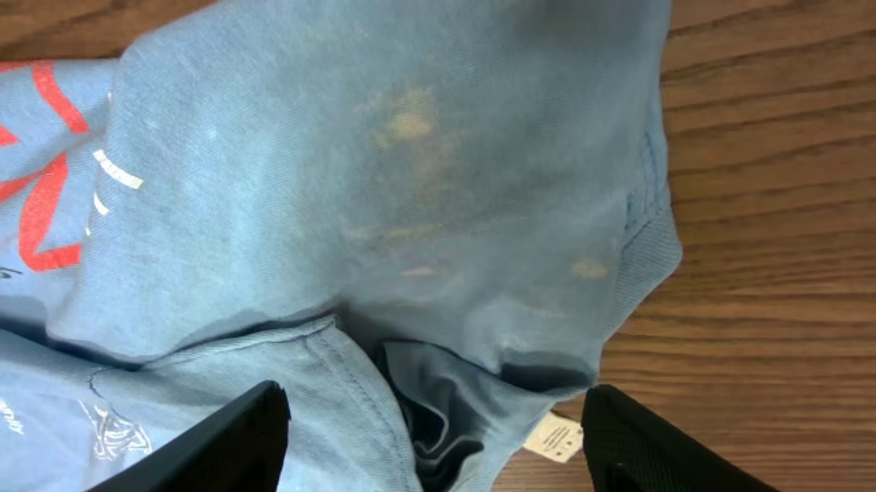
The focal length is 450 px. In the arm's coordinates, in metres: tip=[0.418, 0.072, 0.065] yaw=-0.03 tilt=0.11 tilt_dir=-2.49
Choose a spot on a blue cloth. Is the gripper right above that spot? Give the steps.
Blue cloth: pixel (336, 193)
Spot straight below the gripper: (451, 255)
Error right in the picture ≈ -0.038 m
Error up in the picture ≈ 0.022 m
Picture right, in the arm's axes = (cos(yaw), sin(yaw)) = (cos(-0.03), sin(-0.03)) = (1.000, -0.030)
Picture up, in the arm's axes = (-sin(yaw), cos(yaw)) = (0.030, 1.000)
Move = error right × picture right + error up × picture up = -0.038 × (1.000, -0.030) + 0.022 × (0.030, 1.000) = (-0.037, 0.023) m
New position = tip + move = (0.418, 0.072) + (-0.037, 0.023) = (0.381, 0.095) m
Distance to move = √((-0.037)² + 0.023²) = 0.044 m
Lined up (within 0.02 m)? 0.044 ≥ 0.02, so no
